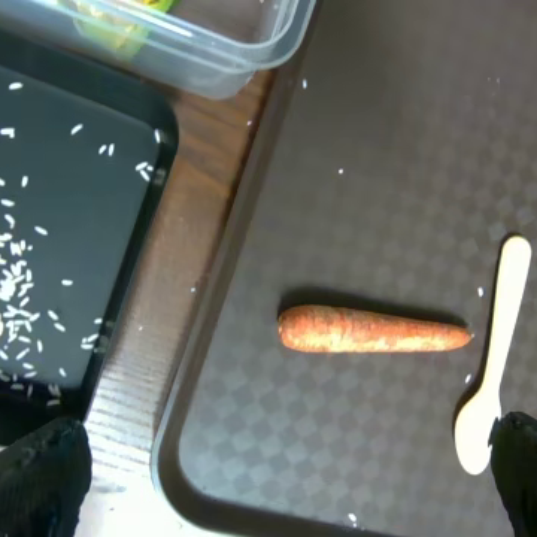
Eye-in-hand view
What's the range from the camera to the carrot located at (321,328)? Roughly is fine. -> 11 inches or so.
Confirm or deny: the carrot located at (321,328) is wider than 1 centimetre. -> yes
